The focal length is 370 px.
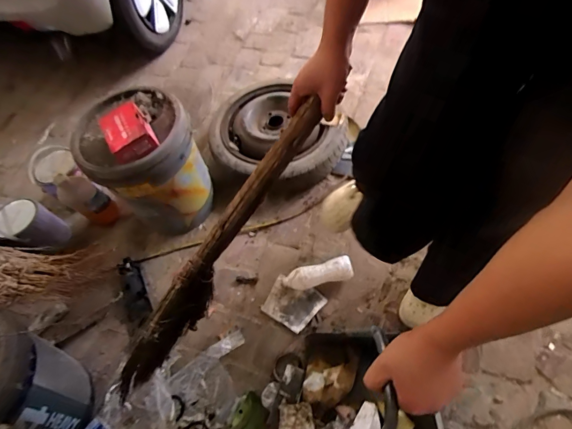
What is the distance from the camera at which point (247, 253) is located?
44.31 inches

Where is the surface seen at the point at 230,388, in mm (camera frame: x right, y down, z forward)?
(-138, 432, 918)

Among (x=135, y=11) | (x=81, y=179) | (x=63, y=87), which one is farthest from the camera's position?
(x=63, y=87)

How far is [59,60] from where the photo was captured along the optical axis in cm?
171.9

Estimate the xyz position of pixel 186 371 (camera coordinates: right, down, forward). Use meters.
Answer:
(-0.255, 0.401, 0.950)

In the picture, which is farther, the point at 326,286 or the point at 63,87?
the point at 63,87

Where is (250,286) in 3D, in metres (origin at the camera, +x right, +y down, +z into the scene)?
(-0.100, 0.206, 1.061)

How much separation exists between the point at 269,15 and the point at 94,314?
1.50 metres

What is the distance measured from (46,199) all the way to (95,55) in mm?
861

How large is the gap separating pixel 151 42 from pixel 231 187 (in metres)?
0.90

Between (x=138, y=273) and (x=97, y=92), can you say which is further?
(x=97, y=92)

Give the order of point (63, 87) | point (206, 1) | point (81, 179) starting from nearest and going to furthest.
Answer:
point (81, 179)
point (63, 87)
point (206, 1)

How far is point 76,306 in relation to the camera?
3.356 feet

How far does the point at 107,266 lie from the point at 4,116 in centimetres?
96.7

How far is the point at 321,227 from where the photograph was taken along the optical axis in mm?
1131

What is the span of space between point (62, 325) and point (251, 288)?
0.51m

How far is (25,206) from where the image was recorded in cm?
111.4

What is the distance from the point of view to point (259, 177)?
2.032ft

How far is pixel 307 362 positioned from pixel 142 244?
629mm

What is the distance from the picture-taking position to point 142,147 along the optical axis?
0.88m

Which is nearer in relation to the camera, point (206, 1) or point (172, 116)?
point (172, 116)

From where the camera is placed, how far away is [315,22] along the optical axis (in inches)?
67.68

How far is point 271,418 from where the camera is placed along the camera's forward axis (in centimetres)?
85.8
